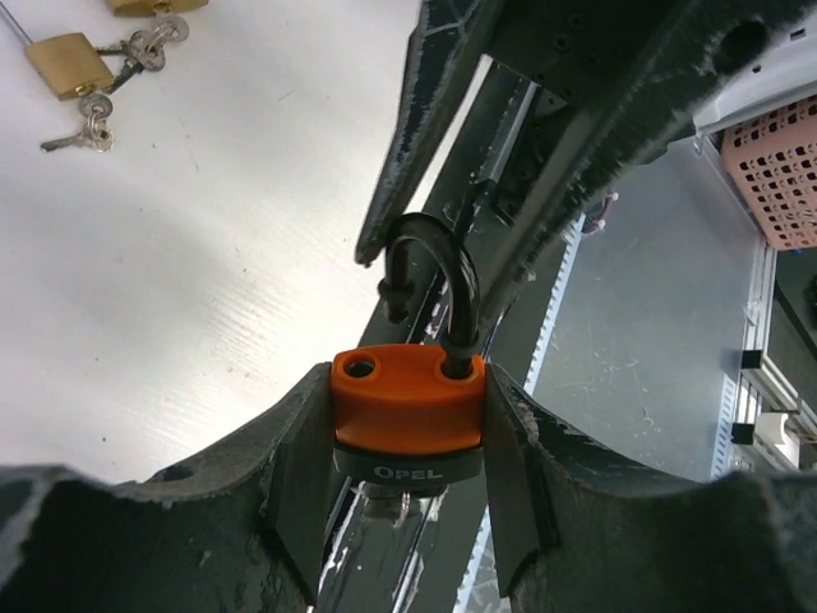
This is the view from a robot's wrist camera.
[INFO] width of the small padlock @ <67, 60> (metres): 0.03
